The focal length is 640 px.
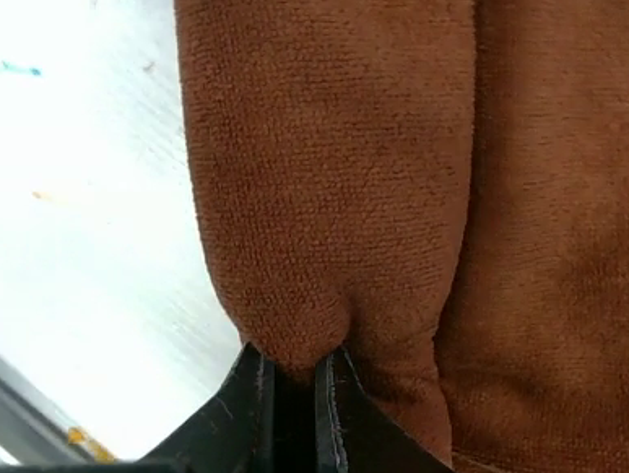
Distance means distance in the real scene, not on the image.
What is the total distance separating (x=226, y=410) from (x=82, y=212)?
11.2cm

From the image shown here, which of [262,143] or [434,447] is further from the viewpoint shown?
[434,447]

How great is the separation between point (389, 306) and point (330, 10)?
5.6cm

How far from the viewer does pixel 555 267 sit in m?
0.141

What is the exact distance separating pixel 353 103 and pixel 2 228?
0.436 ft

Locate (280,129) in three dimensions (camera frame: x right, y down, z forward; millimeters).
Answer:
(-6, -19, 116)

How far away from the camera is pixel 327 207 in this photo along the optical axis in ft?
0.388

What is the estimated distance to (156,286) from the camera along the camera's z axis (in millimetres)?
186

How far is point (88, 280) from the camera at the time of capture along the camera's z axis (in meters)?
0.192

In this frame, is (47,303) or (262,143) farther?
(47,303)

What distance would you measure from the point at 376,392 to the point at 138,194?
9.2cm

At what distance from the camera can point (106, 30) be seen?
179 millimetres

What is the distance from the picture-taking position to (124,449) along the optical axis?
198 millimetres

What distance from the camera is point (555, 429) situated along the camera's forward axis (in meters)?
0.143

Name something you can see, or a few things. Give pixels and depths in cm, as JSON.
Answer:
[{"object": "rust-brown towel", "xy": [420, 124], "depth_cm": 12.3}]

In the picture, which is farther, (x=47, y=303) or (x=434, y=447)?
(x=47, y=303)

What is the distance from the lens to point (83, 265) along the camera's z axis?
0.628 feet

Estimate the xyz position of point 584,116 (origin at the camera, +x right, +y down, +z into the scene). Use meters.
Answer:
(0.056, -0.025, 0.136)
